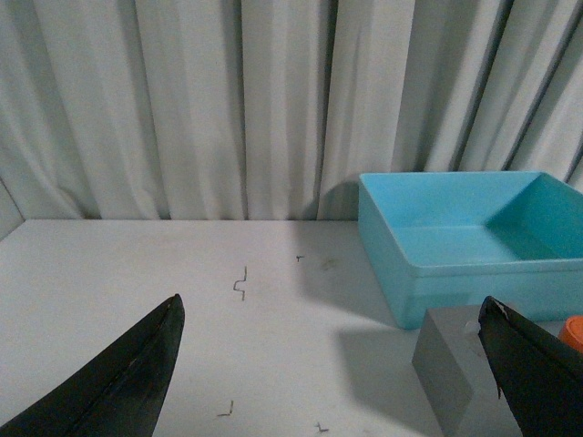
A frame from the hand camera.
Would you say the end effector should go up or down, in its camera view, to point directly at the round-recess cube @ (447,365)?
Down.
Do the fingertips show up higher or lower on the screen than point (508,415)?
Higher.
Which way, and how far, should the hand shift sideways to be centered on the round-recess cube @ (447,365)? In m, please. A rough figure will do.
Right 0.13 m.
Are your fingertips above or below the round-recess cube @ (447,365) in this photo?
Above.
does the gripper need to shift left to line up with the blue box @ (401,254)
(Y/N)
N.
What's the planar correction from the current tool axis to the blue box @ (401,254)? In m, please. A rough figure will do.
Right 0.11 m; down 0.16 m.
